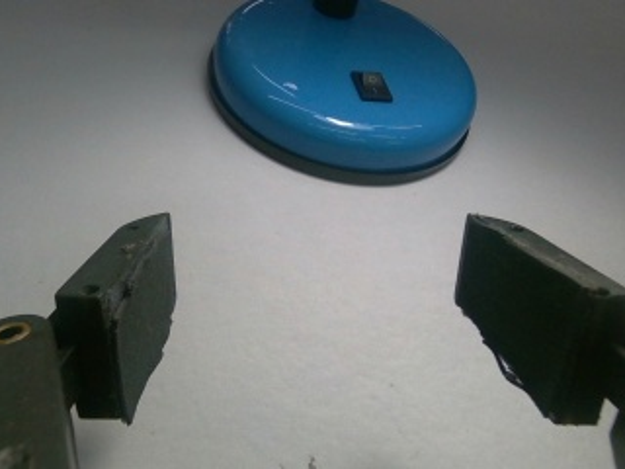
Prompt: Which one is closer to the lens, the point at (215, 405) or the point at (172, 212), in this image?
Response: the point at (215, 405)

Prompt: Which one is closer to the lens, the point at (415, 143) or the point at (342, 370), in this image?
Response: the point at (342, 370)

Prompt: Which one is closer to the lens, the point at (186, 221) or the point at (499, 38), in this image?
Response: the point at (186, 221)

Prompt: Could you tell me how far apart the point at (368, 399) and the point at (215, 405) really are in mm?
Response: 48 mm

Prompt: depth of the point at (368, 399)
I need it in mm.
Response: 136 mm

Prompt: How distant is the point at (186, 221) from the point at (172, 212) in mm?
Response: 7 mm

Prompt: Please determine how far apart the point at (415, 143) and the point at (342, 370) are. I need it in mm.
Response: 105 mm

